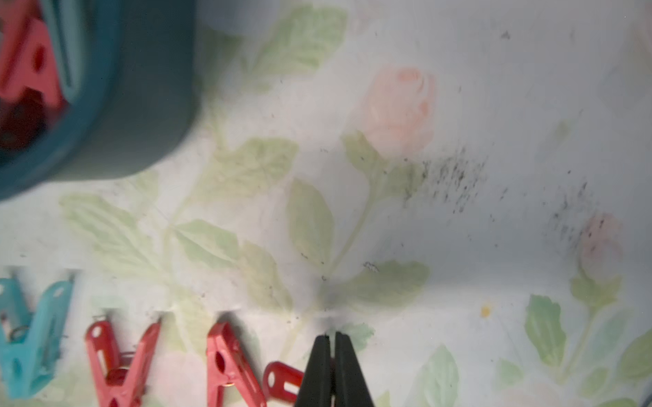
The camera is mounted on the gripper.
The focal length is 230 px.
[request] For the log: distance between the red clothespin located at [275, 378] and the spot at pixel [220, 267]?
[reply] around 0.068 metres
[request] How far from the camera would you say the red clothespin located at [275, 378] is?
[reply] around 0.133 metres
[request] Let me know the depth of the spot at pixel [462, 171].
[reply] around 0.141 metres
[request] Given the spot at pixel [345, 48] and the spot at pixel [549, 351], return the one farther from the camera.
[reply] the spot at pixel [549, 351]
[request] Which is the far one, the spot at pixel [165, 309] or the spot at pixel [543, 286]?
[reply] the spot at pixel [543, 286]
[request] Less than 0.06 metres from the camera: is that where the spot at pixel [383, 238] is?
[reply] no
